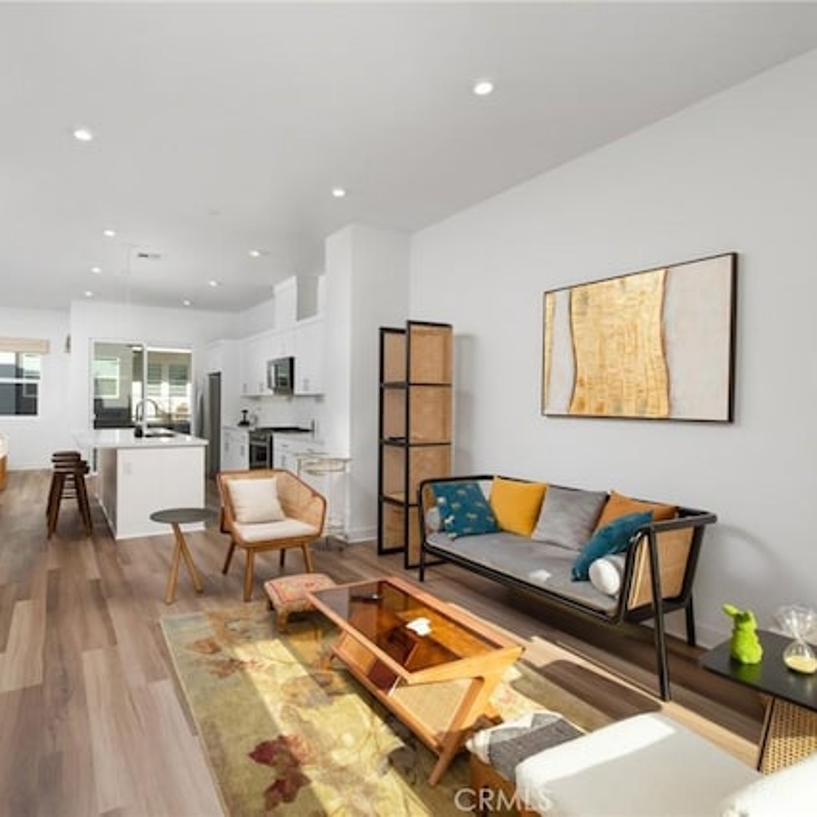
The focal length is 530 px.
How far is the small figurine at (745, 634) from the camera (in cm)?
183.1
